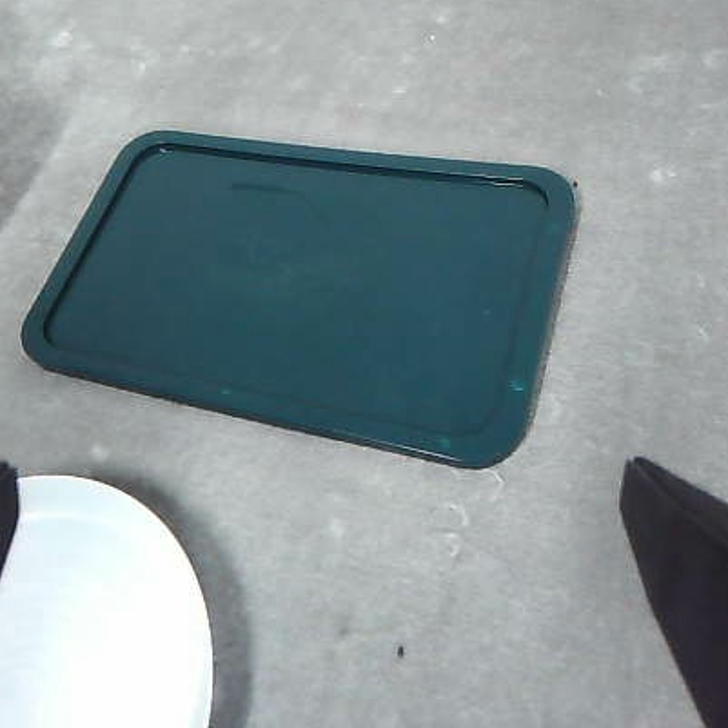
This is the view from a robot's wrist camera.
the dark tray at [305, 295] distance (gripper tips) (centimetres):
29.4
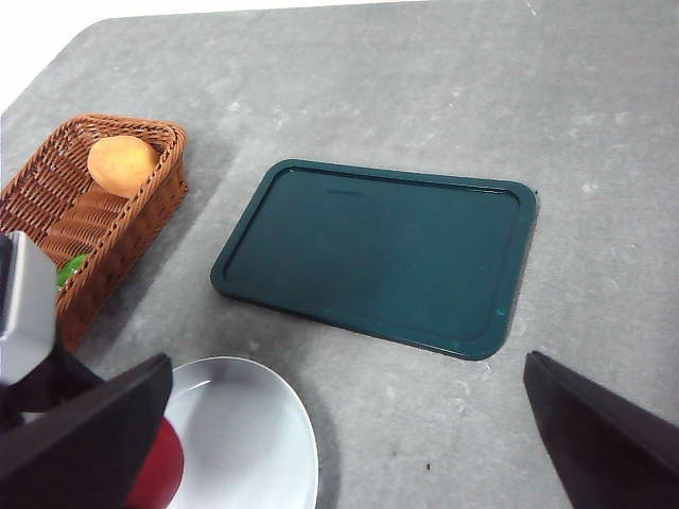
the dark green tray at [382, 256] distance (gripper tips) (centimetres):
29.3
